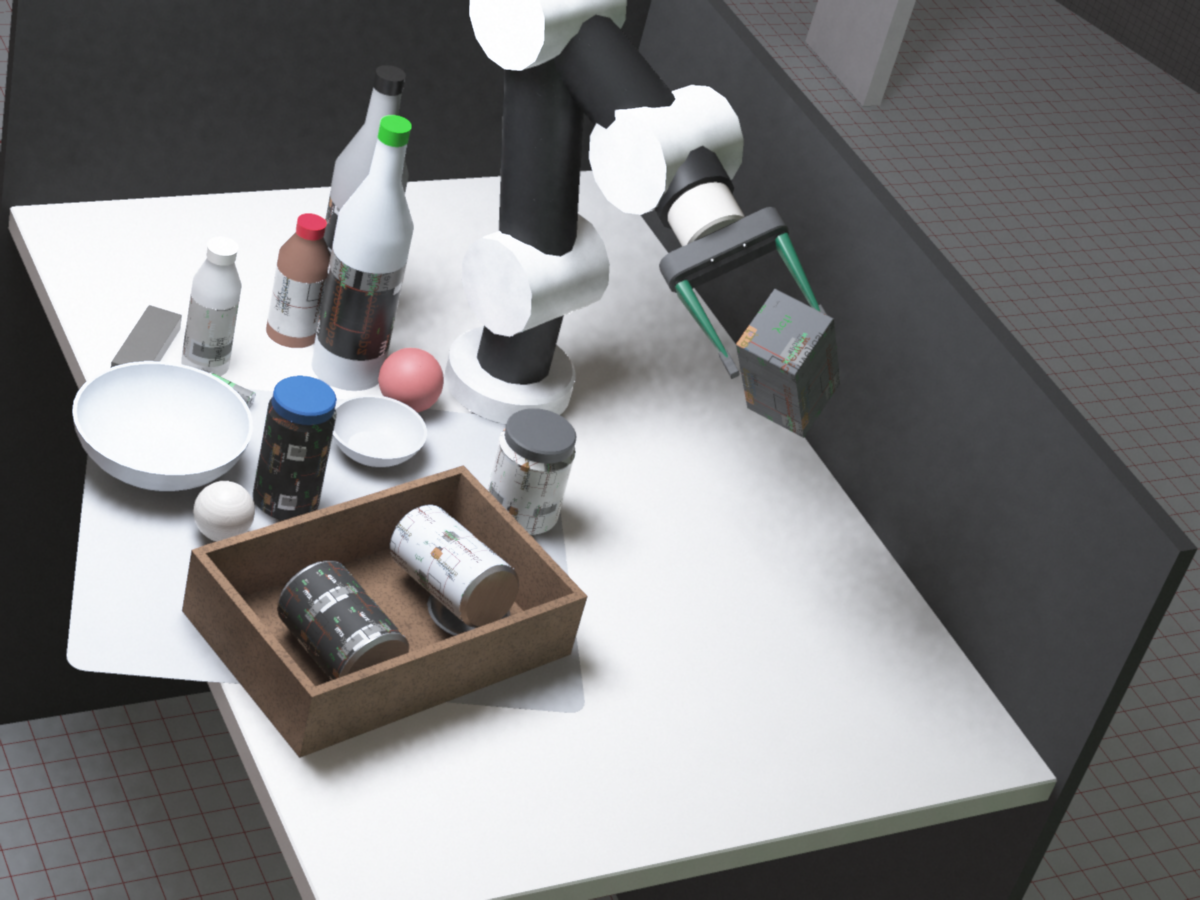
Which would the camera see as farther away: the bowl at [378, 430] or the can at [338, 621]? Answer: the bowl
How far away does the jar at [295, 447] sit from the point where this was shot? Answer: 2.24 m
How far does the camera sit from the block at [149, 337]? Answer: 2.44 m
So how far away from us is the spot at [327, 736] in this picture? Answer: 2.08 m
